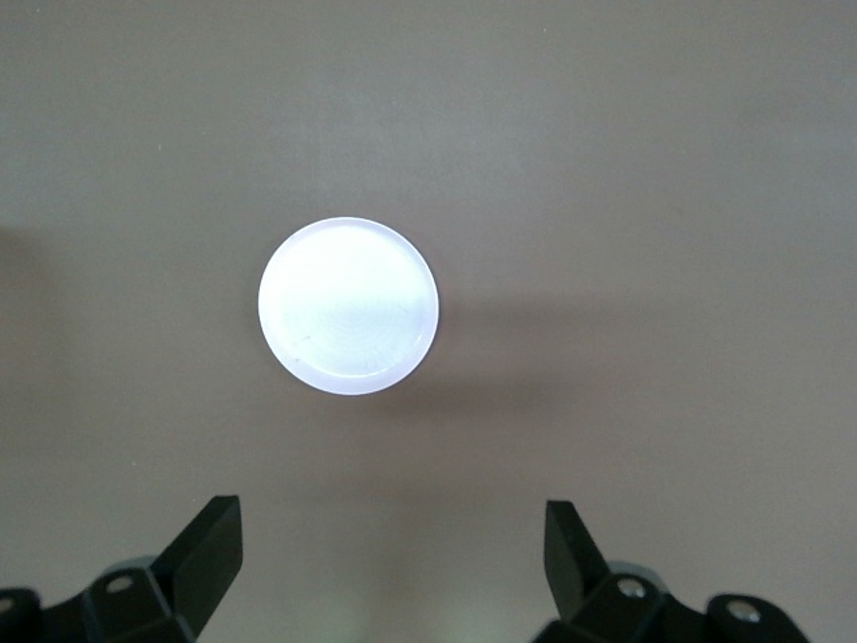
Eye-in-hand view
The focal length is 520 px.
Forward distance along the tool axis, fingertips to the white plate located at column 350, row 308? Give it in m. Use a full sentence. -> The white plate located at column 350, row 308 lies ahead of the gripper tips, along the gripper axis, by 0.391 m.
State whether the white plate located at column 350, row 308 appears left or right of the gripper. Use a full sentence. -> The lateral correction needed for the white plate located at column 350, row 308 is to the left.
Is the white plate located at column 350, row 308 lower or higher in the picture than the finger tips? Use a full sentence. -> The white plate located at column 350, row 308 is higher in the picture.
